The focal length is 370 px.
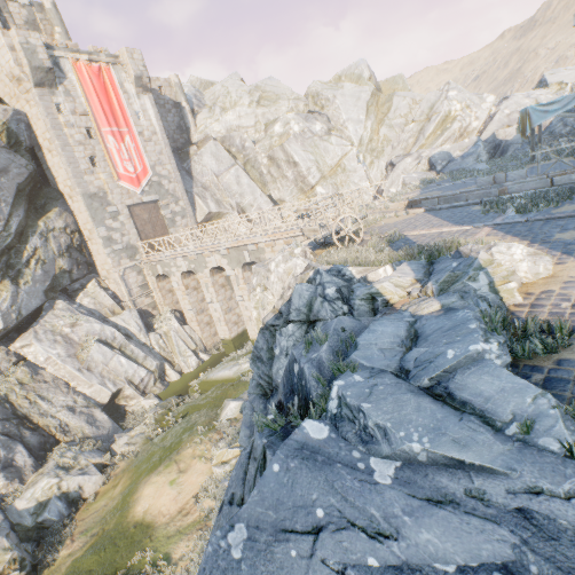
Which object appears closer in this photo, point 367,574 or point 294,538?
point 367,574

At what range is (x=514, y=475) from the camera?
8.38ft

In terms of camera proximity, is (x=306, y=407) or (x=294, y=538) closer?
(x=294, y=538)

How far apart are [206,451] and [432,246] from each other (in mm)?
12703

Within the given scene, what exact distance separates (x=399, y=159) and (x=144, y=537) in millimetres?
33962

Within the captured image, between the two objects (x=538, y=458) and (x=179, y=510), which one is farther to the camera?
(x=179, y=510)

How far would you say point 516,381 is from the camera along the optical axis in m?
3.43

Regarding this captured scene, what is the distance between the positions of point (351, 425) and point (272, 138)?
128ft

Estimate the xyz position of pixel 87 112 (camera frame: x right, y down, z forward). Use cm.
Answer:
(-1370, -1190, 2675)

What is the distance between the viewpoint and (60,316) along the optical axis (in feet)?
77.5

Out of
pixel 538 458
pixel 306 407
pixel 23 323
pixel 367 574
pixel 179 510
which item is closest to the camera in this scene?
pixel 367 574

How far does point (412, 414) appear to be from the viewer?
334 cm

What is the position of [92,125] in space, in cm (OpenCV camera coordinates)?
(-1355, -1117, 2700)

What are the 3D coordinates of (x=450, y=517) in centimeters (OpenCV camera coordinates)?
(110, 154, 231)

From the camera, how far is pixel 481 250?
21.9 ft

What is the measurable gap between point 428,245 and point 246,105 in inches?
1401

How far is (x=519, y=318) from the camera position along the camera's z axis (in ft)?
16.8

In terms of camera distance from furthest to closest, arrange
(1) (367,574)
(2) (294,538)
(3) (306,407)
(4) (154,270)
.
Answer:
(4) (154,270), (3) (306,407), (2) (294,538), (1) (367,574)

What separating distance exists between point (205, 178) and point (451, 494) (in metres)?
36.9

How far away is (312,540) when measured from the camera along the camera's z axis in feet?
7.92

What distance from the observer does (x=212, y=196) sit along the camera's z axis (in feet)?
117

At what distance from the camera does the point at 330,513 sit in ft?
8.45

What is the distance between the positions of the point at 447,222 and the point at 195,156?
97.0 feet
